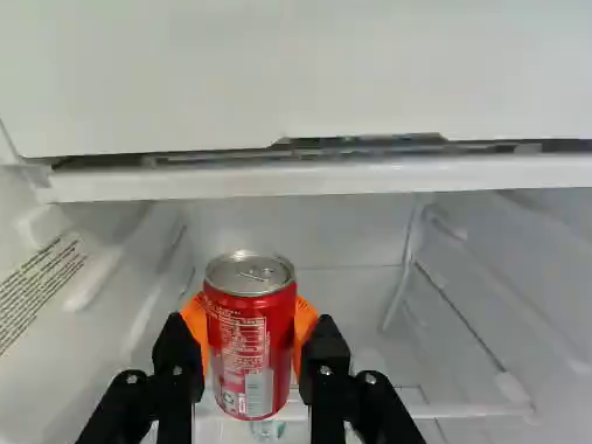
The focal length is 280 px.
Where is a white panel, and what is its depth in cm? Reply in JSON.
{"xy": [279, 57], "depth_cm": 11.0}
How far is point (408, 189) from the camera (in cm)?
15.3
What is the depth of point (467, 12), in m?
0.10
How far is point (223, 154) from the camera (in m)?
0.14
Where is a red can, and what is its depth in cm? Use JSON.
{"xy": [250, 356], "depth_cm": 16.6}
